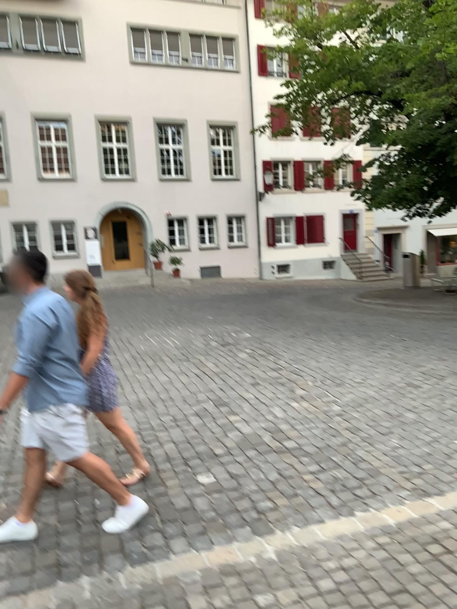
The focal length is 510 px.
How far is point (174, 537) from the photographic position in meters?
3.14

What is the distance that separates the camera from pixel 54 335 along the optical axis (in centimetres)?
288

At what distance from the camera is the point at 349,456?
4133mm

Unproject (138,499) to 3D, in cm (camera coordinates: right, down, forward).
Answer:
(-63, 135, 349)

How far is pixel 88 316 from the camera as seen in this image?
3.58 m

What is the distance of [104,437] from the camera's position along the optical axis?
462 centimetres

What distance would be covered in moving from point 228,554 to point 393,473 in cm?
154

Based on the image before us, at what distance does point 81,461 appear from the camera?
10.4 feet

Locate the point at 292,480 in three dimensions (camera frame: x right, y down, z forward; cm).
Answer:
(47, 132, 378)

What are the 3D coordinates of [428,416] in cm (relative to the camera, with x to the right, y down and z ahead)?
(193, 110, 492)

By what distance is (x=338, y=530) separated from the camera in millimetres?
3146

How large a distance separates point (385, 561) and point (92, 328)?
235 centimetres

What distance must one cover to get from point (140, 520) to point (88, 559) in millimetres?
418

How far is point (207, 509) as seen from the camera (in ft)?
11.3

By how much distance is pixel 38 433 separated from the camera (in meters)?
3.06
